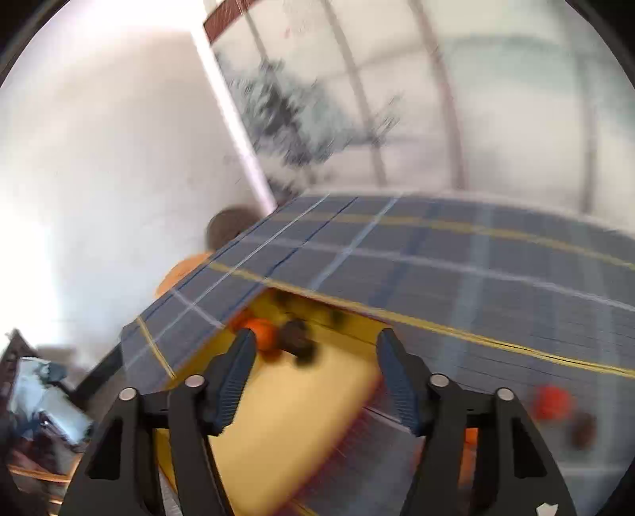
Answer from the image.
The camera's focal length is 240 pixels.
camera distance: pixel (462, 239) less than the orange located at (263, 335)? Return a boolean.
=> False
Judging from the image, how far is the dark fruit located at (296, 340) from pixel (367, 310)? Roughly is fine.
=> 9 cm
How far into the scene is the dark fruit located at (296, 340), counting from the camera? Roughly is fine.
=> 26 cm
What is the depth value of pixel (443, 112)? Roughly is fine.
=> 60 cm
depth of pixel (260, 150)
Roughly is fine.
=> 155 cm
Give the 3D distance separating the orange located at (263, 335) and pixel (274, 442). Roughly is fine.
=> 12 cm
